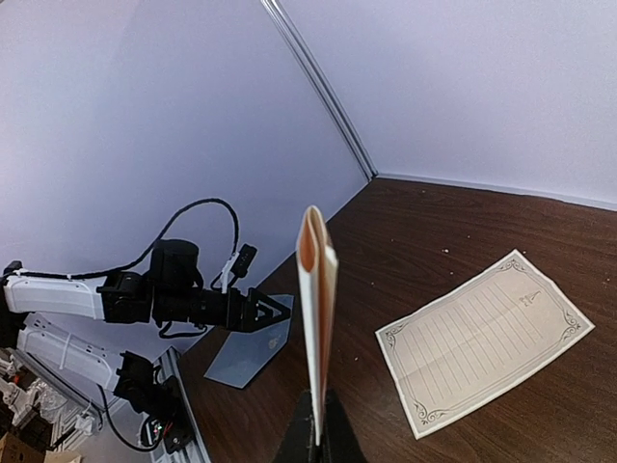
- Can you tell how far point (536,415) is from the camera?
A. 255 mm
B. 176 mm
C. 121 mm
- A.
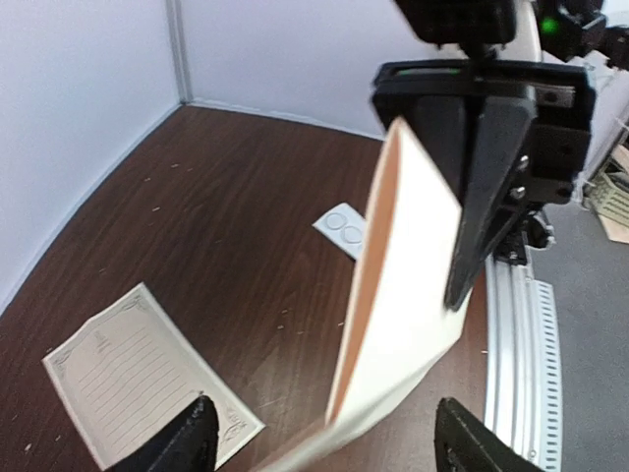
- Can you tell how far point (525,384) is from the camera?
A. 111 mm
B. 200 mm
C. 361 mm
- C.
